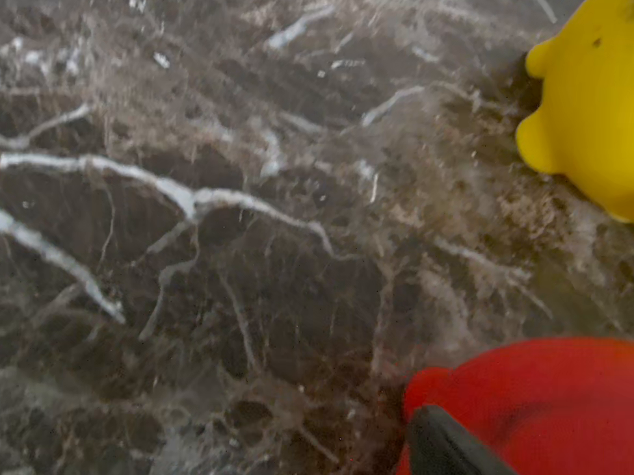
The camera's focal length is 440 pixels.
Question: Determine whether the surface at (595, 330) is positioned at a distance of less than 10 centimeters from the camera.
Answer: no

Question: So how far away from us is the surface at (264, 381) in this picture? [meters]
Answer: 0.162 meters

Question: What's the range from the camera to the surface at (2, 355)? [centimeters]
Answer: 12.2 centimeters

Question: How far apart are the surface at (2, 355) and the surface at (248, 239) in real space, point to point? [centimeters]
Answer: 9.3 centimeters

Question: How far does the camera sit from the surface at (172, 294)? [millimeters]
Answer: 151 millimeters

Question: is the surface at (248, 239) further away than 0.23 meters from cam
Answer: no

